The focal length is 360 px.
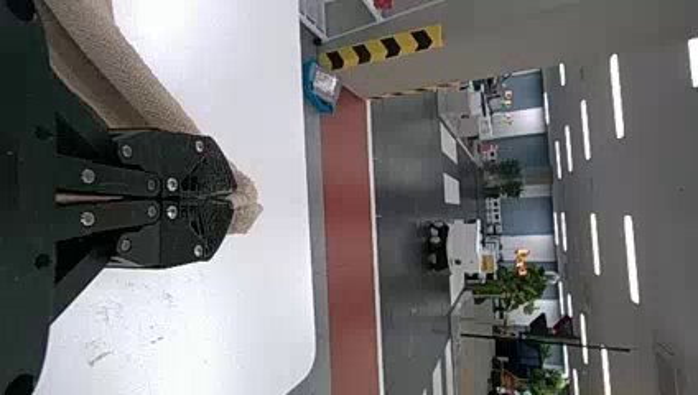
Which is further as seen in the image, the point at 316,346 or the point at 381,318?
the point at 381,318

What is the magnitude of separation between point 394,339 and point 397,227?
3.626 feet

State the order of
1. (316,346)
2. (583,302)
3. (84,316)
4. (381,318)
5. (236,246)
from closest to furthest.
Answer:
1. (84,316)
2. (236,246)
3. (316,346)
4. (381,318)
5. (583,302)

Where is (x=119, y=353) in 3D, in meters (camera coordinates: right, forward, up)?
(-0.191, 0.288, -0.128)

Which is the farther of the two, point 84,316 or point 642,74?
point 642,74

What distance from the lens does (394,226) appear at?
12.109 ft

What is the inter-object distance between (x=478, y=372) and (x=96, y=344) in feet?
32.679

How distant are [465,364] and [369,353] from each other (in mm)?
5055

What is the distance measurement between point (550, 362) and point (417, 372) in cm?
1060.6

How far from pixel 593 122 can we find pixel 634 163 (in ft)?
8.175

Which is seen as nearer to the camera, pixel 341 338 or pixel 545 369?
pixel 341 338

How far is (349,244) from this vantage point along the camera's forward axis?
263.9 centimetres

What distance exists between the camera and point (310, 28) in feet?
7.024

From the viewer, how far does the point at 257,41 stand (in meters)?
0.488

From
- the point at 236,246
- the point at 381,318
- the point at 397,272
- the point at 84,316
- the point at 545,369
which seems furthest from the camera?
the point at 545,369

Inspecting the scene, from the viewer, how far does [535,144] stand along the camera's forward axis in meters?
13.093

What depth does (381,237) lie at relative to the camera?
10.733ft

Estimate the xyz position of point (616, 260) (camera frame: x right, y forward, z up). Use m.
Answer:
(4.382, 5.920, -1.085)

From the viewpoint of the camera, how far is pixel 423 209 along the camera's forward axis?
499.8 cm

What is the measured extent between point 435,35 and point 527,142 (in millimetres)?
12696

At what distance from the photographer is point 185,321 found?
34.7cm

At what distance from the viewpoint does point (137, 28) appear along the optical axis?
33.6cm

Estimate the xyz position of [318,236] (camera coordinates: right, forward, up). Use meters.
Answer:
(-0.221, 2.208, -0.248)
